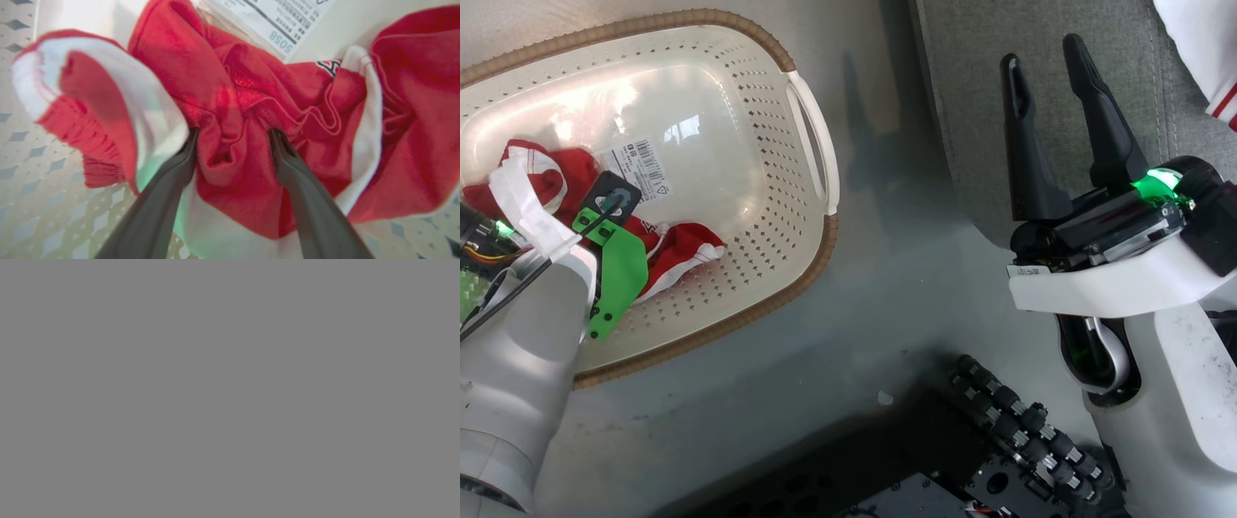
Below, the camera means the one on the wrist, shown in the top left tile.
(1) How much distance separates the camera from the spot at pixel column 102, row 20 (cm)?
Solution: 11.4 centimeters
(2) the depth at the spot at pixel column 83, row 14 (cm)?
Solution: 10.9 centimeters
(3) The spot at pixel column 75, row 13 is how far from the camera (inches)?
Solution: 4.2 inches
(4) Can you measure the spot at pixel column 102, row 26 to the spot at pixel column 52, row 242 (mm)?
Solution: 132 millimeters
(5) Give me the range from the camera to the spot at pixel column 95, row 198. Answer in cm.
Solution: 10.2 centimeters
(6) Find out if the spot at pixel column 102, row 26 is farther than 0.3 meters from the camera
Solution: no
